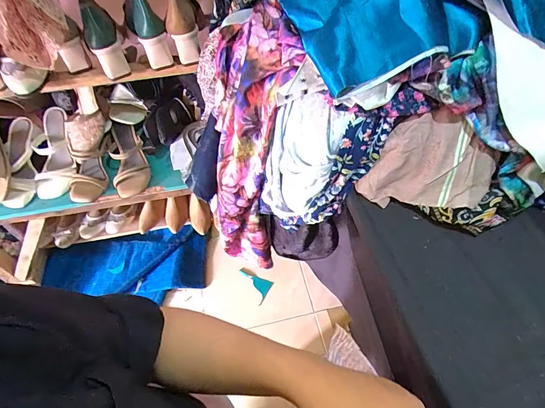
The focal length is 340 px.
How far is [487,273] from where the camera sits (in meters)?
0.428

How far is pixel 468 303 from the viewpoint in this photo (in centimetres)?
41.0

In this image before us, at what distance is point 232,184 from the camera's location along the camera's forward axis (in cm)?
60.3

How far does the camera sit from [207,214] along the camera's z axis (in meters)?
1.264

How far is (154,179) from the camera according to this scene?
2.855ft

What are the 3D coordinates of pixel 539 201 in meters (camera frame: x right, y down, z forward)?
(0.381, -0.004, 0.487)

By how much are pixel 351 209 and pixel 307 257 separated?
1.047 ft

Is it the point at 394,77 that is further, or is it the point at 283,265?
the point at 283,265

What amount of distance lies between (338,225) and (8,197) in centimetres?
85.0

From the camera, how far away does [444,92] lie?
43.5 centimetres

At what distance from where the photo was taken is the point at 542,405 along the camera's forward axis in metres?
0.349

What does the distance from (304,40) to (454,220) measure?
317 millimetres

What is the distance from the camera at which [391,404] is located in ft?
0.767

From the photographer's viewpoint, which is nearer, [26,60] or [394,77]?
[394,77]

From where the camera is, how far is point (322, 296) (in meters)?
1.315

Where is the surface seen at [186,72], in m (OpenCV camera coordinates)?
(-0.186, -0.286, 0.742)

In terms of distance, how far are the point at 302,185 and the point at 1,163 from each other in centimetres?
80.2

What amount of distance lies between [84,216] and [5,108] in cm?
42.0

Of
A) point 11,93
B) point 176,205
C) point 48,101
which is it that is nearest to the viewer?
point 11,93

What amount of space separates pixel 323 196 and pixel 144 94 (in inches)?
25.02

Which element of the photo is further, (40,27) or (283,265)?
(283,265)

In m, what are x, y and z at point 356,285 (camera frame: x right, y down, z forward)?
(0.248, 0.239, 1.002)

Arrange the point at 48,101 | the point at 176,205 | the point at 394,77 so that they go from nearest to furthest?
the point at 394,77
the point at 48,101
the point at 176,205
